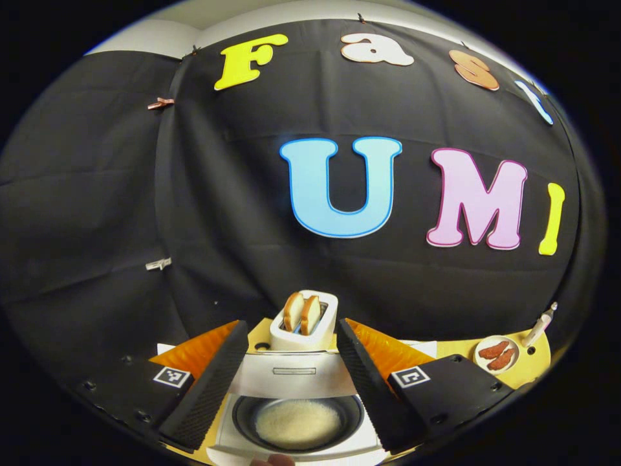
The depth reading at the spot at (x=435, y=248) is 502 millimeters.
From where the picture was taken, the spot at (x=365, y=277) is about 569 millimeters away.
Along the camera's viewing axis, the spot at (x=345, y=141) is 481 millimeters out.
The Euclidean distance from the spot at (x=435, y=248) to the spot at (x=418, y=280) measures 117 millimeters.
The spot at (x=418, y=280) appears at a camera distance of 534 millimeters.
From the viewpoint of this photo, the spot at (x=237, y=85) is 483 millimeters away.
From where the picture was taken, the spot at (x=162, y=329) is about 610 millimeters away.
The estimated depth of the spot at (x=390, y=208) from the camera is 505 millimeters.
